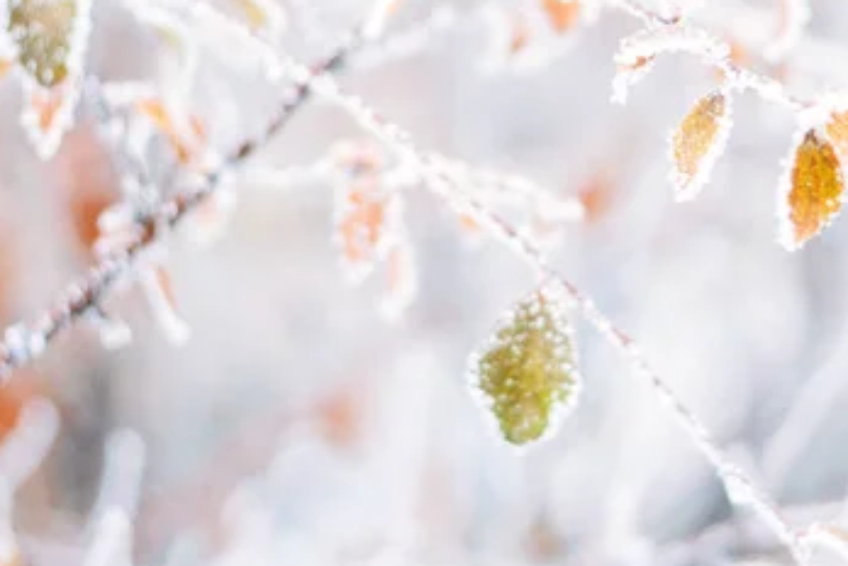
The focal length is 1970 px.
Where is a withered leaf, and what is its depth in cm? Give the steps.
Position in the image: (810, 191)
Endpoints: (798, 247), (822, 140)
Apparent size = √((822 - 798)² + (247 - 140)²) = 110 px
Real size ≈ 1.9 cm
Distance = focal length × real size / apparent size = 1970 × 1.9 / 110 = 34.0 cm
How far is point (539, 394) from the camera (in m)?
0.369
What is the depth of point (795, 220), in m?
0.342
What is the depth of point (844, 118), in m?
0.341
